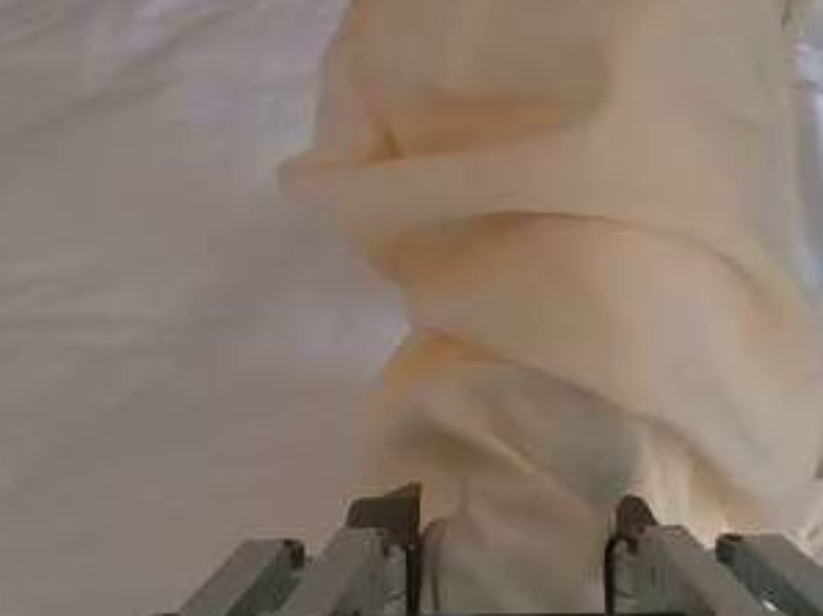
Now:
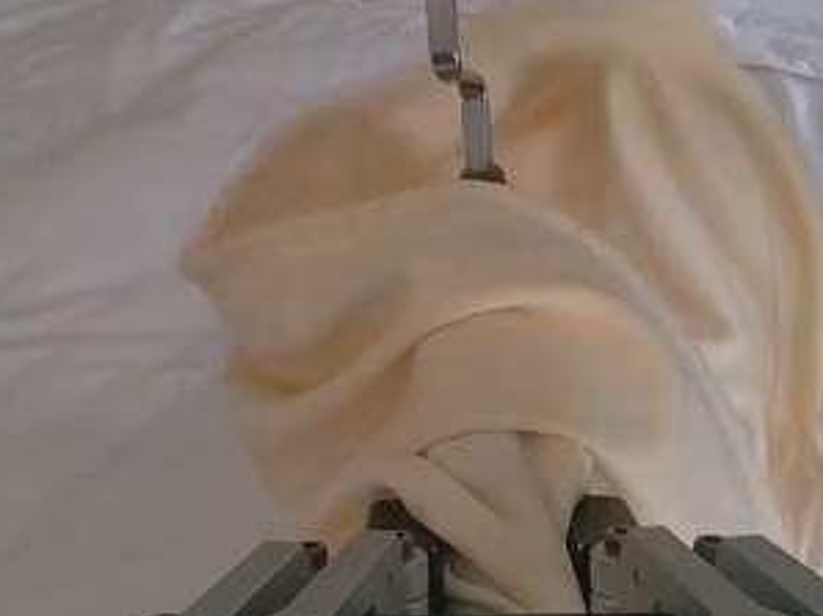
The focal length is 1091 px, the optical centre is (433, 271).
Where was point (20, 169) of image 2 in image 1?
out of view
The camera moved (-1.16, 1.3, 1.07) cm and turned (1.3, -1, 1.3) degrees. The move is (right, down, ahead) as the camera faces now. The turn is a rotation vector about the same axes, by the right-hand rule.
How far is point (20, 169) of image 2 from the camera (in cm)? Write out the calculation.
Same point in image 1: out of view, so can't triangulate
Estimated depth ≈ 94.8 cm
